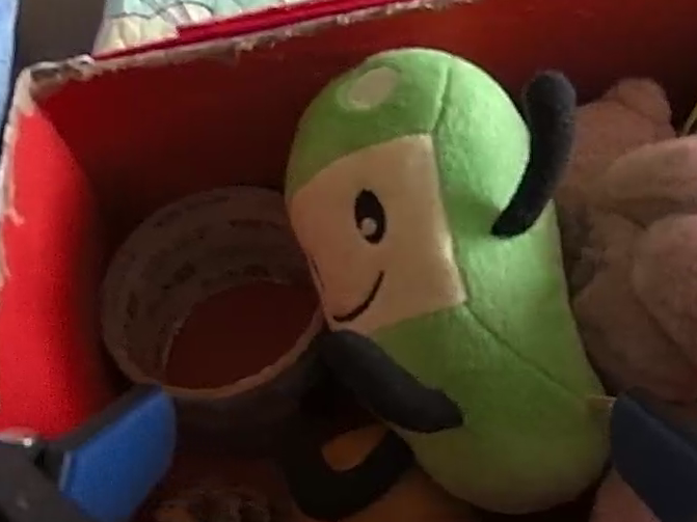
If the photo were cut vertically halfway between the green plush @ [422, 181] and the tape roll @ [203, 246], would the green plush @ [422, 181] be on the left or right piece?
right
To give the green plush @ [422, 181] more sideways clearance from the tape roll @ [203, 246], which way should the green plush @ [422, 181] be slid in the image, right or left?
right
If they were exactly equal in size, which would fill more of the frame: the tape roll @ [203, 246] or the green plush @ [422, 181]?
the green plush
